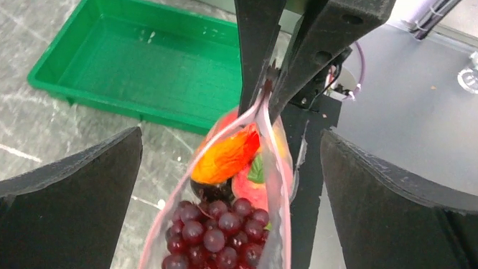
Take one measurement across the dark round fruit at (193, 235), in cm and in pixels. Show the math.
Actual size ≈ 2.1 cm
Edges: (193, 221), (193, 244)
Size in pixels = 244 - 221 = 23 px
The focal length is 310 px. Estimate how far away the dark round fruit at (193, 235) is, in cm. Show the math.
Distance from the camera = focal length · actual size / size in pixels = 310 · 2.1 / 23 = 28.3 cm
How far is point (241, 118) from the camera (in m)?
0.187
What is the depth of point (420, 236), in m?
0.066
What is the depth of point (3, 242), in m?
0.063
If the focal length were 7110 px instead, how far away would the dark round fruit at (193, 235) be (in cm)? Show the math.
Distance from the camera = focal length · actual size / size in pixels = 7110 · 2.1 / 23 = 649.2 cm
